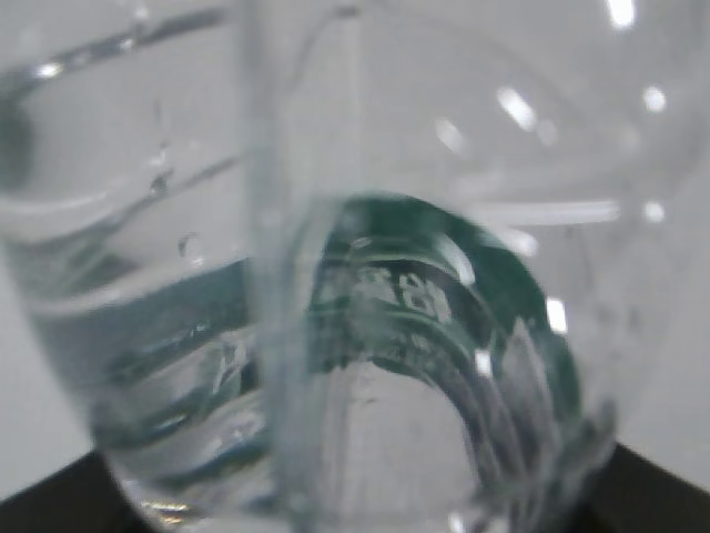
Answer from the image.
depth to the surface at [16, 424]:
28.3 centimetres
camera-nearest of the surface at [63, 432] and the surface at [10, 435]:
The surface at [10, 435]
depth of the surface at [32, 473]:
29.4 centimetres
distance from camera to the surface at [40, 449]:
30.4 centimetres
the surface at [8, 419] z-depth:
27.7 centimetres
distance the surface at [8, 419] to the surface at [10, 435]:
0.9 centimetres
